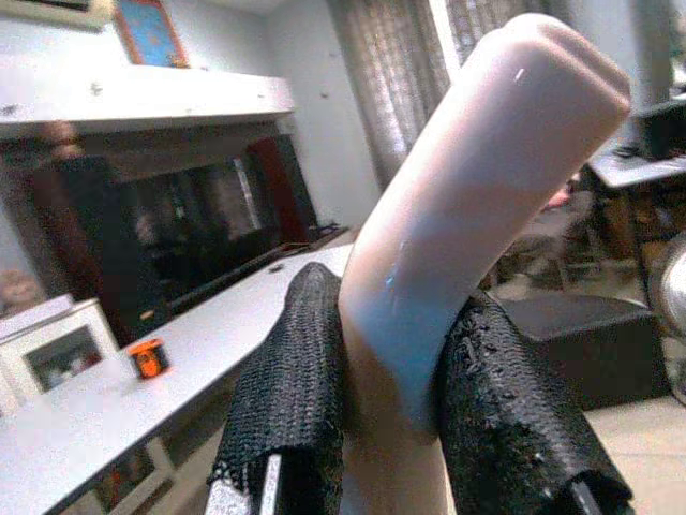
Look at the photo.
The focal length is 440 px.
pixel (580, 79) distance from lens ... 2.5 inches
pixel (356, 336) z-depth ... 2.9 inches
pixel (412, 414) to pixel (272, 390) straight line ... 1.1 inches
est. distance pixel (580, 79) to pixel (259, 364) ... 2.5 inches
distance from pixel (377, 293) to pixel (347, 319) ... 0.3 inches
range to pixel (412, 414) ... 3.0 inches
